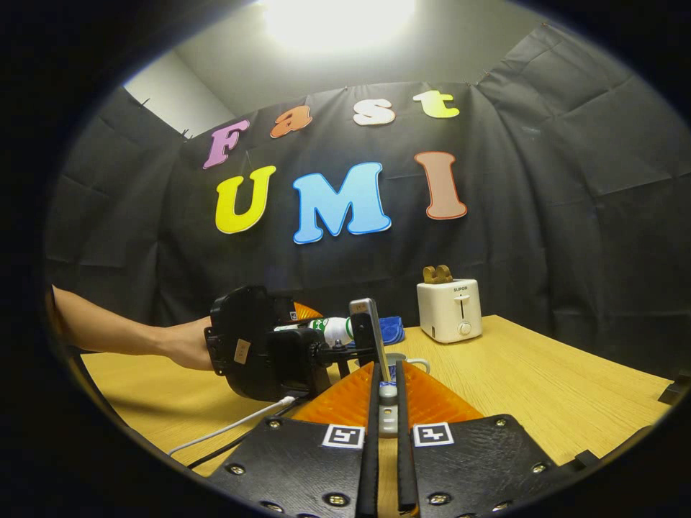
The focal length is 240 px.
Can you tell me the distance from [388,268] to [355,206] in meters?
0.277

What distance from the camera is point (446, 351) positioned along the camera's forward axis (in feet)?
1.396

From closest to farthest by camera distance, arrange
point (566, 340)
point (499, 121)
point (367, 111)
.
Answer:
point (566, 340) → point (499, 121) → point (367, 111)

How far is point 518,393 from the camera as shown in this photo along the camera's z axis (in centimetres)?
17.7

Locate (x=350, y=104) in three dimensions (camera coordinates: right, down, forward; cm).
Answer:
(-1.2, -94.3, 96.8)

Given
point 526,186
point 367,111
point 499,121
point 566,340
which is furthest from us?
point 367,111

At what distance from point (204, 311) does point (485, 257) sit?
1146mm

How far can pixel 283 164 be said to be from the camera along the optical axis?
90.6 cm

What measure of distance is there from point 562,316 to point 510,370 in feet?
1.366

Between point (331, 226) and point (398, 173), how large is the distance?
34.1 centimetres

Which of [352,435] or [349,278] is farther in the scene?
[349,278]

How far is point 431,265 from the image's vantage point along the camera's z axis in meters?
0.741

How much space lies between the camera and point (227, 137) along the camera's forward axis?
104.1 cm

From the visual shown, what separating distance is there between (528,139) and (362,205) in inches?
28.66

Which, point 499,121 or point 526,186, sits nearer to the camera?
point 526,186

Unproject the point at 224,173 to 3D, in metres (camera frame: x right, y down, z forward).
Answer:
(-0.609, -0.473, 0.939)

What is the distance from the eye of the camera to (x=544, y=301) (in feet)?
1.650

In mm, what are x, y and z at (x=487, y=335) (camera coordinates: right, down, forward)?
(344, 217, 454)

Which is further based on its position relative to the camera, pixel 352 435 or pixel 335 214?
pixel 335 214

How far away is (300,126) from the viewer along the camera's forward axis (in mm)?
974

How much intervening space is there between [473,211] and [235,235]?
3.023 ft

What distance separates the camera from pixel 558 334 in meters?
0.420

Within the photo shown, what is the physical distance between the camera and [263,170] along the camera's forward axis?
889 mm
